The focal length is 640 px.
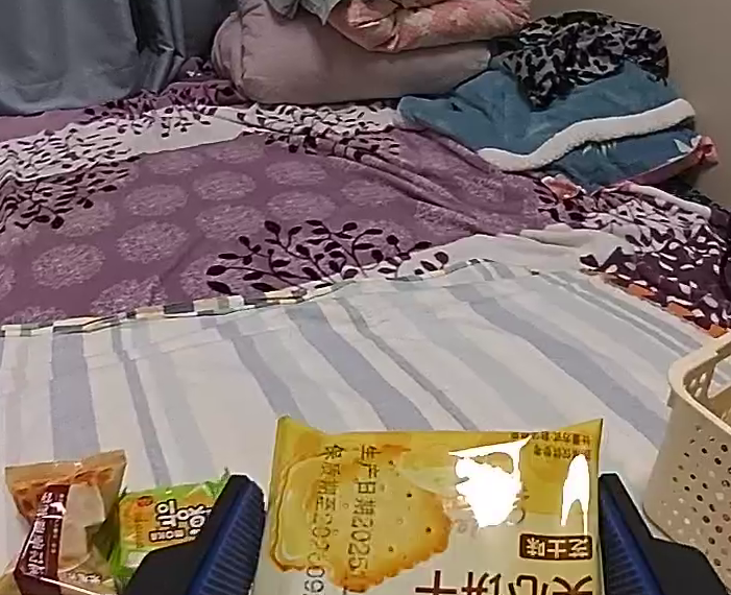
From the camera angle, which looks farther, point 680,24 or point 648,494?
point 680,24

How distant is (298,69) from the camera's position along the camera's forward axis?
1.245 meters

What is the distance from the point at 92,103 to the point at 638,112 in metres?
1.128

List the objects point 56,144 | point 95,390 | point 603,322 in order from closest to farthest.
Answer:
1. point 95,390
2. point 603,322
3. point 56,144

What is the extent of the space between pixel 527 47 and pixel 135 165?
2.696 ft

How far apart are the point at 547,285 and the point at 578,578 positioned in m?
0.600

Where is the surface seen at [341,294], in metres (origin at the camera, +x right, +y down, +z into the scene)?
(-0.027, -0.003, 0.730)

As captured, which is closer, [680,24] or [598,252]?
[598,252]

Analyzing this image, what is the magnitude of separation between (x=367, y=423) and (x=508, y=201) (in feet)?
2.114

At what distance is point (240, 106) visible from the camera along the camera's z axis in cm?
128.8

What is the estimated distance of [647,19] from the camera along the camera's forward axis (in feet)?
3.987

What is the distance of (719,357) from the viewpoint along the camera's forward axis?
1.163ft

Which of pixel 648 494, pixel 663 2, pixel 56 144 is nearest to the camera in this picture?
pixel 648 494

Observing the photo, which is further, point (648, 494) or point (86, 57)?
point (86, 57)

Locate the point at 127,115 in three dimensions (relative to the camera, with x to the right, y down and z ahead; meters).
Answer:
(-0.482, -0.367, 1.200)

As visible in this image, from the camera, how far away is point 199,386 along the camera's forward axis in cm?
48.2

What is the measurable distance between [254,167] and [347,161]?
156 millimetres

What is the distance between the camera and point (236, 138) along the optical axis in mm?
1138

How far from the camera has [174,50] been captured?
4.375 feet

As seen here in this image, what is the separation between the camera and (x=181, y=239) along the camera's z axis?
0.816 metres

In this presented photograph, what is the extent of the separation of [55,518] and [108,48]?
3.960 ft

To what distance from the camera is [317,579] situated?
3.82 inches

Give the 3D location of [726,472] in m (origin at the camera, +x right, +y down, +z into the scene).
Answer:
(0.193, 0.093, 0.298)
